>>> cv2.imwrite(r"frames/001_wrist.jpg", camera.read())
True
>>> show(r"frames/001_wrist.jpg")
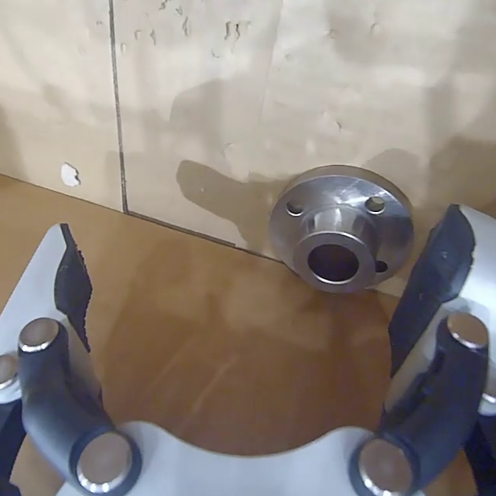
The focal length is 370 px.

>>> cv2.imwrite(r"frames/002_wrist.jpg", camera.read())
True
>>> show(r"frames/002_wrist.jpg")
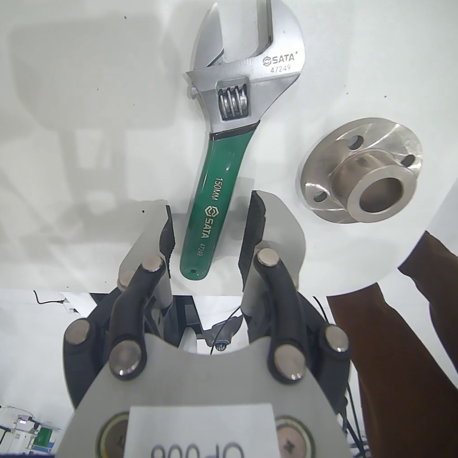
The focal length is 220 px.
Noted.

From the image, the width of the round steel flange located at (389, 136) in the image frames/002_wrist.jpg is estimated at 2 inches.
